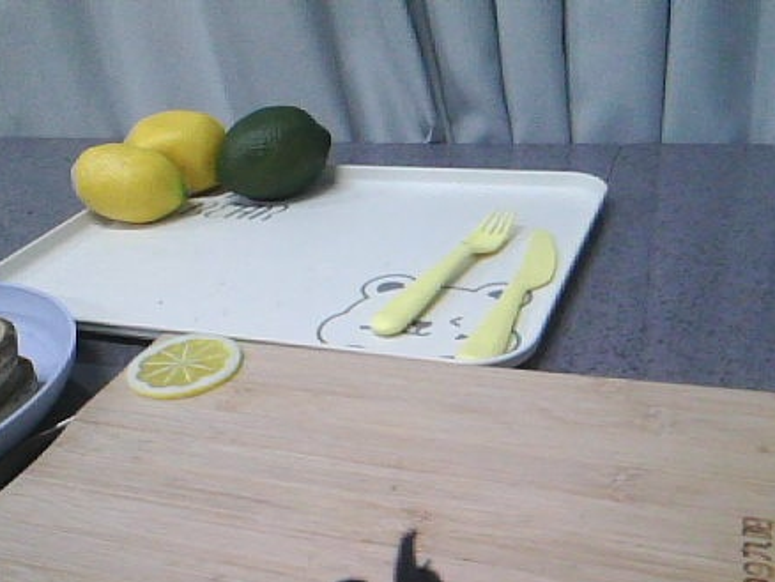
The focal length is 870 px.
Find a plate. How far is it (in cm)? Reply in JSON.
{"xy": [294, 273], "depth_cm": 56.3}
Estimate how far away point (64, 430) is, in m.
0.413
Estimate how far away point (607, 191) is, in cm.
63.1
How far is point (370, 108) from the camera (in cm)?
77.5
